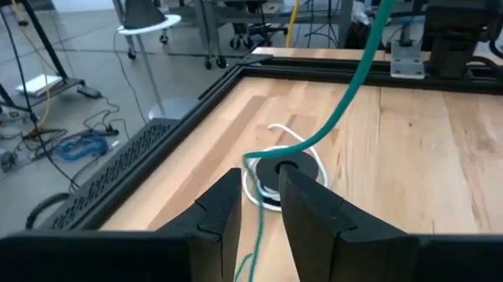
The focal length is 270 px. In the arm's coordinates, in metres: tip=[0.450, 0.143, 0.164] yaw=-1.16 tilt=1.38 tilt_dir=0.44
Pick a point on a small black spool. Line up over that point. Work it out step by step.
Small black spool: at (300, 161)
Spot straight below the gripper: below the picture
Gap right in the picture ≈ 0.044 m
Gap up in the picture ≈ 0.159 m
Picture right, in the arm's axes = (cos(yaw), sin(yaw)) = (cos(-1.16), sin(-1.16)) = (0.399, -0.917)
Picture up, in the arm's axes = (-sin(yaw), cos(yaw)) = (0.917, 0.399)
Move = gap right · picture right + gap up · picture up = 0.044 · (0.399, -0.917) + 0.159 · (0.917, 0.399) = (0.163, 0.023) m
Target = tip + move = (0.450, 0.143) + (0.163, 0.023) = (0.613, 0.166) m
Distance to move = √(0.163² + 0.023²) = 0.165 m
Lined up before moving (within 0.02 m)? 0.165 ≥ 0.02, so no
